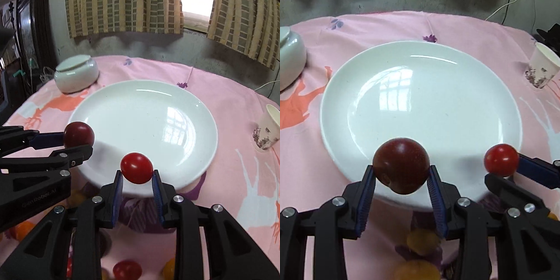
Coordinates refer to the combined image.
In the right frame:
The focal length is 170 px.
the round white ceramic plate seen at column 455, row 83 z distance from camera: 25.1 centimeters
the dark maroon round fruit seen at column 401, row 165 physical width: 3.9 centimeters
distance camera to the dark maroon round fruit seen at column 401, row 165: 10.5 centimeters
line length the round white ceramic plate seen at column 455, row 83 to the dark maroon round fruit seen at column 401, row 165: 19.3 centimeters
